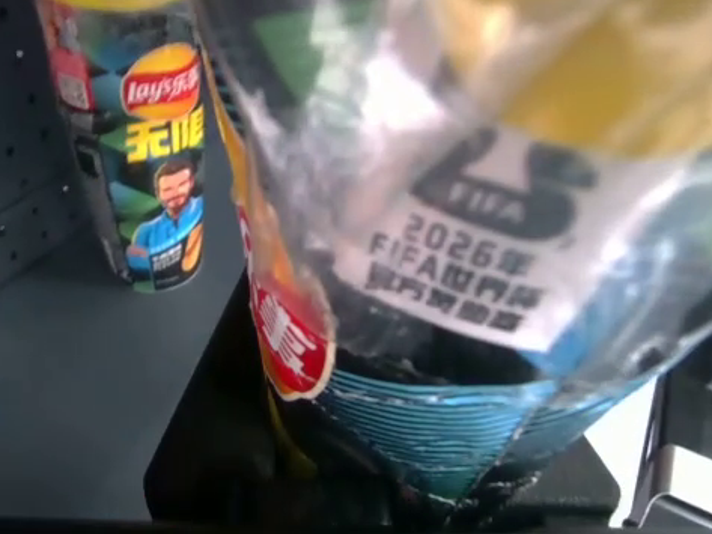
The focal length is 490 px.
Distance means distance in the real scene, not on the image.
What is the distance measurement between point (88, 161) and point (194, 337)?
132 millimetres

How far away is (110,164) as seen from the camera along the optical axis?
25.5cm

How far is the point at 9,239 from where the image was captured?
0.301m

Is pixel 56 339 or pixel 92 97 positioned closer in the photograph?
pixel 92 97

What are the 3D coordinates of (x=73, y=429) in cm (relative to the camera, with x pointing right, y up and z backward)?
(-16.4, -9.4, -26.9)

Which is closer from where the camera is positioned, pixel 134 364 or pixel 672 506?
pixel 134 364

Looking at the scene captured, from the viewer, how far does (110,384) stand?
291 mm

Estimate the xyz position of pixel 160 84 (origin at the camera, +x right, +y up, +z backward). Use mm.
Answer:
(-95, 89, -232)

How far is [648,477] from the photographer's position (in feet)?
1.590

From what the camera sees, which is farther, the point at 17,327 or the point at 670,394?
the point at 670,394

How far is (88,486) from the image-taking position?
251mm

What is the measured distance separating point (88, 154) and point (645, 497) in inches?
21.23

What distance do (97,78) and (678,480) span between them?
1.824ft

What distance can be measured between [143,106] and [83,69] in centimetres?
3.1

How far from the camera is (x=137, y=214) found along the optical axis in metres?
0.285

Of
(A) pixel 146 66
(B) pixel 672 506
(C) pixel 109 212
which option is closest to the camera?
(A) pixel 146 66

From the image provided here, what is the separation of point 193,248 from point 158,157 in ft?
0.292

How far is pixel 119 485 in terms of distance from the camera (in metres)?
0.256

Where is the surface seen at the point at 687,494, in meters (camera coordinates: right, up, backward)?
(0.292, -0.202, -0.460)

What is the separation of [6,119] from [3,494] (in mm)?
207

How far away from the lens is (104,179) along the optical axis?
26.3cm

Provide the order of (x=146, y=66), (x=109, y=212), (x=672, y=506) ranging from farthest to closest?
(x=672, y=506) > (x=109, y=212) > (x=146, y=66)

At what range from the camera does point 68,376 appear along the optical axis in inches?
11.32
